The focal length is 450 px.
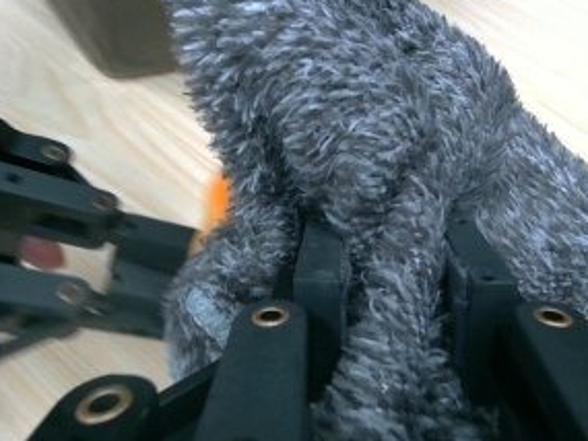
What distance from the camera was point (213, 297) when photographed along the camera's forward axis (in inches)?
3.64

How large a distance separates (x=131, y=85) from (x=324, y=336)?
275mm

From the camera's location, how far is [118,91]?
0.301m

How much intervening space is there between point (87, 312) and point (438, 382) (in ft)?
0.326

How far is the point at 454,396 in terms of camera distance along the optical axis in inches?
2.96

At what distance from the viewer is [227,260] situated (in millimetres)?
93

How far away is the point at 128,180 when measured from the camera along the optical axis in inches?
10.51

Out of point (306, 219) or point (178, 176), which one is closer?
point (306, 219)

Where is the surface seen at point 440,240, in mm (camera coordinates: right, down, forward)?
(28, 4, 82)

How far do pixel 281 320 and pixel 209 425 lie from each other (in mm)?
22

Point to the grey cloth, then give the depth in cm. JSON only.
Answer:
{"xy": [376, 102], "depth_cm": 8.5}

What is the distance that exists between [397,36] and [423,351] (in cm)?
6.5

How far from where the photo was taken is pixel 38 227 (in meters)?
0.155

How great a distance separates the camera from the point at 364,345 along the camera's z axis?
7.6 centimetres

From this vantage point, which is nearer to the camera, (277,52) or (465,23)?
(277,52)

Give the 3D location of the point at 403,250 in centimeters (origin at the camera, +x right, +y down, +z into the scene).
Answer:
(2.0, 0.5, 8.0)

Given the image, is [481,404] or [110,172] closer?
[481,404]

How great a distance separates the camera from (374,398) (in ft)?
0.236
